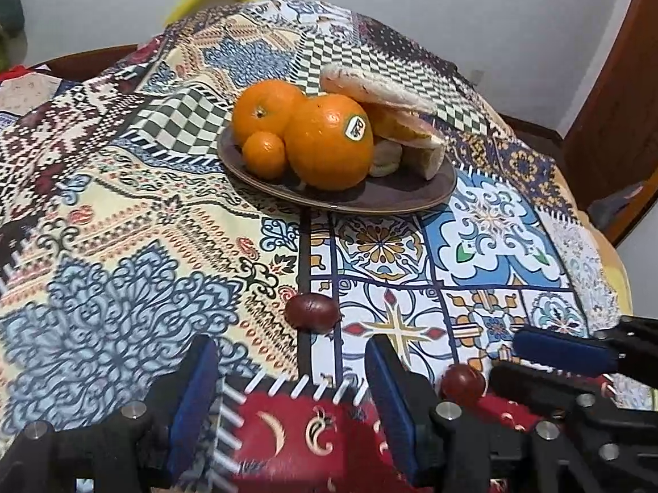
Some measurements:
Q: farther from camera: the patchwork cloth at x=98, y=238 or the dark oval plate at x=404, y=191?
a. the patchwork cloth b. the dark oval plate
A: b
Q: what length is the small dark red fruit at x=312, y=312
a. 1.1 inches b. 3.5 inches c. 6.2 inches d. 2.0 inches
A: a
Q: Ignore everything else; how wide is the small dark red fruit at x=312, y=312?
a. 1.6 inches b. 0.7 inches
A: b
